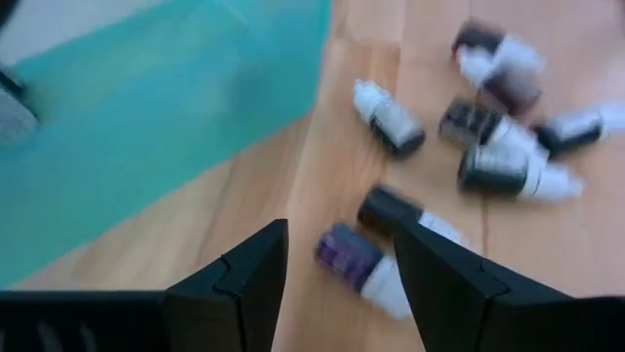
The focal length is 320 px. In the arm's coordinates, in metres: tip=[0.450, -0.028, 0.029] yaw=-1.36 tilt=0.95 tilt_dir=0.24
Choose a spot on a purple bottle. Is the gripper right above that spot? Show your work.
Purple bottle: pixel (354, 258)
Where the gripper would land: (342, 247)
Offset right in the image ≈ 0.004 m
Offset up in the image ≈ -0.005 m
Image right, in the arm's axes = (cos(yaw), sin(yaw)) = (cos(-1.36), sin(-1.36)) = (0.209, -0.978)
Image up, in the arm's axes = (-sin(yaw), cos(yaw)) = (0.978, 0.209)
Move = offset right × image right + offset up × image up = 0.004 × (0.209, -0.978) + (-0.005) × (0.978, 0.209) = (-0.004, -0.005) m
New position = tip + move = (0.450, -0.028) + (-0.004, -0.005) = (0.446, -0.033) m
Distance to move = √((-0.004)² + (-0.005)²) = 0.006 m
Lined up (within 0.02 m)? 0.006 < 0.02, so yes
